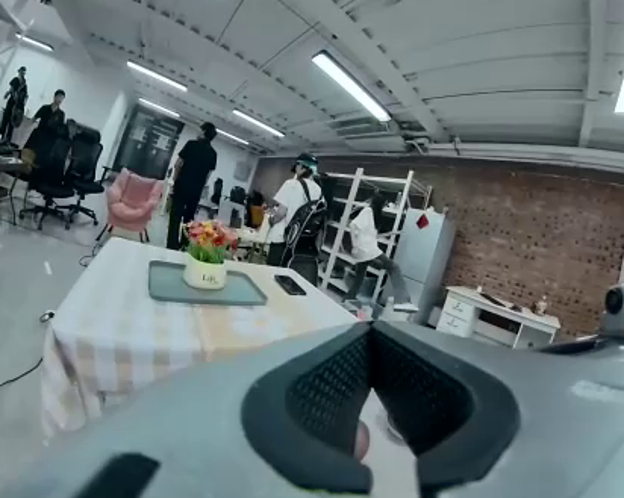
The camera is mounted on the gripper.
(1) What distance separates the point at (497, 130) from the camera? A rough figure will do.
Solution: About 2.2 m
(2) Let me check the distance from the point at (196, 130) to the tray located at (237, 288). A rough figure will do.
Solution: About 6.8 m
(3) What is the Euclidean distance between the point at (521, 150) and the point at (361, 199)? A rough figure will do.
Solution: About 2.7 m
(4) Compute the depth of the tray located at (237, 288) in camera coordinates. A rough figure will do.
Solution: About 0.8 m
(5) Tell me if the point at (196, 130) is beyond 3 m from the camera. True or false?
Solution: True
(6) Am I right that the point at (405, 147) is closer to the camera than the point at (190, 318), or not? True or false?
Solution: False
(7) what is distance of the point at (361, 199) to the camera
A rough figure will do.
Solution: About 4.1 m
